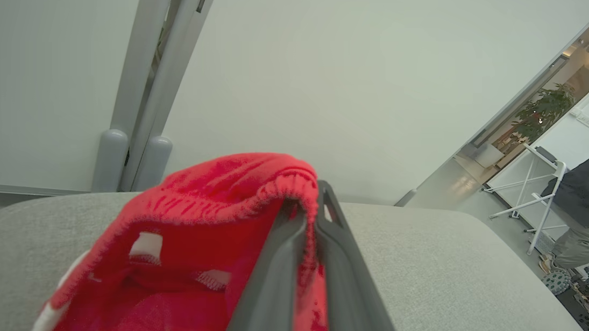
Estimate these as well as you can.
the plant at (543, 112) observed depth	2866 mm
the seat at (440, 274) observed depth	356 mm
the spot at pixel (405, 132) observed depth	733 mm
